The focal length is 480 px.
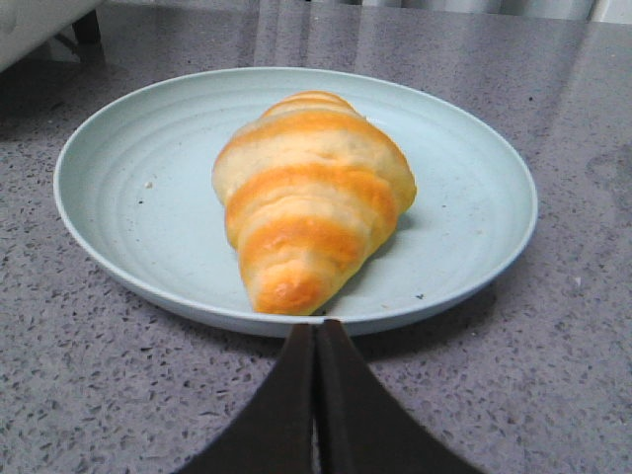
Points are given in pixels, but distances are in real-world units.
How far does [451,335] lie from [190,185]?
13.9cm

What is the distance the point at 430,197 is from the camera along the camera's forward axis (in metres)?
0.238

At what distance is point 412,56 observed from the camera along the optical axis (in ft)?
1.345

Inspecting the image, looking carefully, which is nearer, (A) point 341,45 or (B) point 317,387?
(B) point 317,387

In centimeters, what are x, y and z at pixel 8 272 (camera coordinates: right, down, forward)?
(-11.8, 1.7, 18.5)

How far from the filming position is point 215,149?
0.856 feet

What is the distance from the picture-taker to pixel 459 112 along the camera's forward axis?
26.0cm

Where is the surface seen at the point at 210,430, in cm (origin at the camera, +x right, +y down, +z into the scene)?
(-3.2, 5.9, 14.1)

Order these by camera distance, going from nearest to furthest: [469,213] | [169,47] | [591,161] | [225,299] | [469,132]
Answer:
[225,299], [469,213], [469,132], [591,161], [169,47]

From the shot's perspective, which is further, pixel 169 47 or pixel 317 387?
pixel 169 47

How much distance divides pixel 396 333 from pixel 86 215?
0.132 m

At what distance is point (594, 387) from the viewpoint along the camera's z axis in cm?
16.2

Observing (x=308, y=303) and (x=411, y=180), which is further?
(x=411, y=180)

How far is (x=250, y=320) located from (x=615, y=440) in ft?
0.382

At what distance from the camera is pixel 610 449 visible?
5.70 inches

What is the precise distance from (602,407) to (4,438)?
0.590 ft

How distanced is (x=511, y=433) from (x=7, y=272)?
0.186 m

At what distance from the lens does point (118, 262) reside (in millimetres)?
186

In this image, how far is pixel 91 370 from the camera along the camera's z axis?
154mm

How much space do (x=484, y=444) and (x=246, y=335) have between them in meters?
0.083

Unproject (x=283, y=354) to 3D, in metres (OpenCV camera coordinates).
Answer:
(-0.007, 0.025, 0.096)

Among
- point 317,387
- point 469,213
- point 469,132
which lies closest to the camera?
point 317,387

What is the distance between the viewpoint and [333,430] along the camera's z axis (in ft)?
0.235
